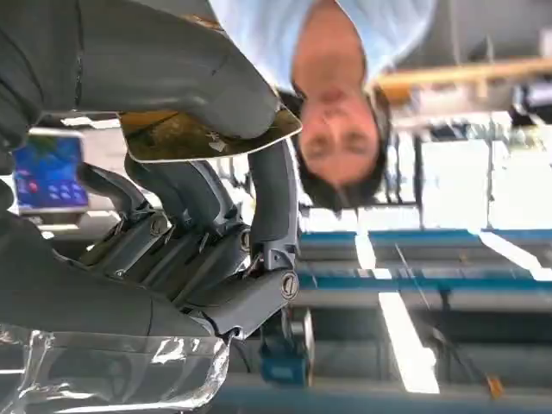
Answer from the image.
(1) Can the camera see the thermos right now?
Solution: No.
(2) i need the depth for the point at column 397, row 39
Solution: 645 millimetres, roughly.
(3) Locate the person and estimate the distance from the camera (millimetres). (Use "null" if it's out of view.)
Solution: column 290, row 26, 654 millimetres
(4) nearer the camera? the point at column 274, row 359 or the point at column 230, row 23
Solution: The closer one is the point at column 230, row 23.
